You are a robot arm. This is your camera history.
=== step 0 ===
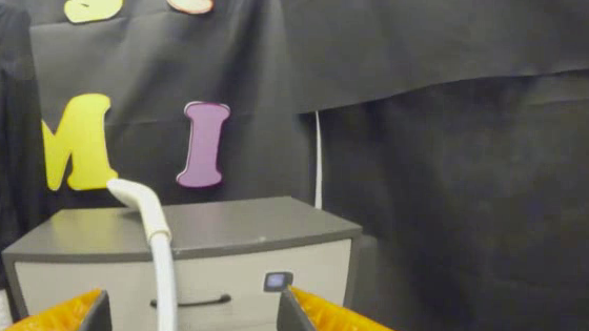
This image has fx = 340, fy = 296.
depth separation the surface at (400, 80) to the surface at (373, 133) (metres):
0.16
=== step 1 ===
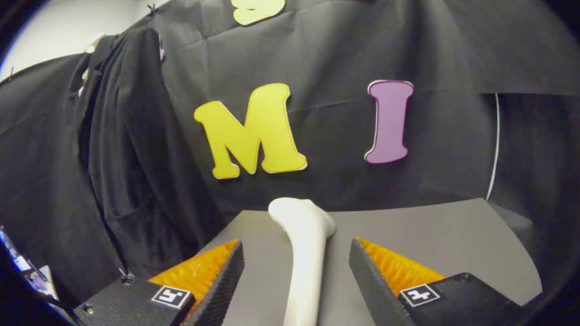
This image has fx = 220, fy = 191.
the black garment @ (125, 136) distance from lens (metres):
0.24
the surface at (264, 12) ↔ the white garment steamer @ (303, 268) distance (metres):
0.77
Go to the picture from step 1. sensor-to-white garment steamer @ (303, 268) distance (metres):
0.20
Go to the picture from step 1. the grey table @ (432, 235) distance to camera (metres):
0.25
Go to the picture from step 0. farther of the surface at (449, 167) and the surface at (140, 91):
surface at (140, 91)
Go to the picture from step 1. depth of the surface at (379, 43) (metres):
0.51
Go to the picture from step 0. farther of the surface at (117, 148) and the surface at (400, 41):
surface at (117, 148)
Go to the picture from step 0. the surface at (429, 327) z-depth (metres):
0.74
